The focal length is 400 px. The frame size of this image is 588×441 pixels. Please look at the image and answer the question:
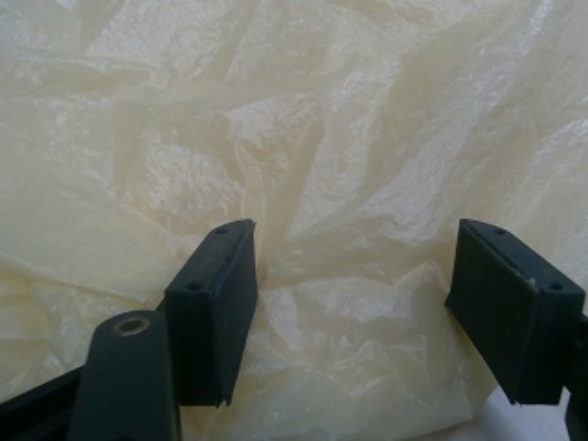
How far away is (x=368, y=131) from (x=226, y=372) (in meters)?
0.09

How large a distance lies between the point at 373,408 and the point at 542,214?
0.07 metres

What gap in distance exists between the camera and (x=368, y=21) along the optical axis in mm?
159

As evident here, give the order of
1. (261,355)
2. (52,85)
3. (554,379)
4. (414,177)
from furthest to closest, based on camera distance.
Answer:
(52,85) → (414,177) → (261,355) → (554,379)

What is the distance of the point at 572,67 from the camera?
0.14 m

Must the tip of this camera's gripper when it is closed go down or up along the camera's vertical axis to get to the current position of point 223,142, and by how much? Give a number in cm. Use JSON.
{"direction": "up", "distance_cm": 3.1}

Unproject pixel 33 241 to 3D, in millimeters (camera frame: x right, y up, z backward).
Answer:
(-68, -6, -108)

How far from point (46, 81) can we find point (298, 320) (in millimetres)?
127

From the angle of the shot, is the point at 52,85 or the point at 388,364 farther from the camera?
the point at 52,85

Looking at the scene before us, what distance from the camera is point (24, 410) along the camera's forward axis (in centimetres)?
6.3

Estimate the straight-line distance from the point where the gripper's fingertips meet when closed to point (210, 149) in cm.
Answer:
5.2

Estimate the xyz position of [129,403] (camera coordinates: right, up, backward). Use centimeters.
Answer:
(-2.1, -2.3, -5.1)

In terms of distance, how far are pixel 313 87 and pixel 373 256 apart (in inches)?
2.71

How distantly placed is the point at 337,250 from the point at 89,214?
2.73 inches

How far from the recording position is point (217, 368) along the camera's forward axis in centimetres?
7.0

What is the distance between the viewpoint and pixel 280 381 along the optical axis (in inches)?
3.39

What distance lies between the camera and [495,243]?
0.08m

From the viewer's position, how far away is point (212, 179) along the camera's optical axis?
0.12 m

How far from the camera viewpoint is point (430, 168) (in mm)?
116

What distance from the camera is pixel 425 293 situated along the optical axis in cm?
9.6

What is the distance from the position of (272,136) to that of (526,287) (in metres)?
0.08

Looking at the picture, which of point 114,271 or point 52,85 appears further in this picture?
point 52,85

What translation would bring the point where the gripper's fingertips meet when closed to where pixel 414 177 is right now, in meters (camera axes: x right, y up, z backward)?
(0.019, 0.019, -0.003)

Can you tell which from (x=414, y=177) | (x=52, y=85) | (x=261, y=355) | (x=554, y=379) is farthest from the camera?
(x=52, y=85)

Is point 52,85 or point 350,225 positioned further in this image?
point 52,85

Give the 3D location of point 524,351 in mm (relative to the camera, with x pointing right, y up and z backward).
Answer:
(41, -23, -68)

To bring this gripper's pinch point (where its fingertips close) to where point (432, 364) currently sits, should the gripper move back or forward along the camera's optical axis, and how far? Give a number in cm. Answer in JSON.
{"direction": "back", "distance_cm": 2.5}
